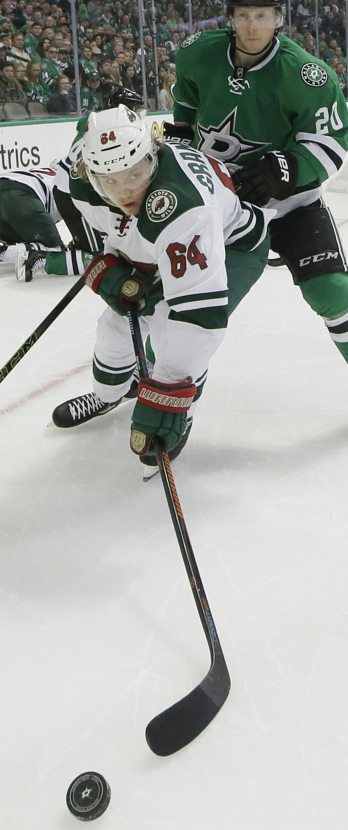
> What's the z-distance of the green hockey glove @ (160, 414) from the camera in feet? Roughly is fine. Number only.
9
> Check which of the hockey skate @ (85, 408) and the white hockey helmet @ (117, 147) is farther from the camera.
hockey skate
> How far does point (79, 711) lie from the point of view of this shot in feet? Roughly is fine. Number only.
8
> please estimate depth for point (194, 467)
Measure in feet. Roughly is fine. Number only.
11
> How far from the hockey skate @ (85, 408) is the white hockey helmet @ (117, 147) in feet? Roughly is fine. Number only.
3
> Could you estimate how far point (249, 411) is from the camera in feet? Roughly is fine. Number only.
12
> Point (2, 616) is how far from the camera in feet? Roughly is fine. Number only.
9
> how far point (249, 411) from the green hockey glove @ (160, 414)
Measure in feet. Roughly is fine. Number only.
3
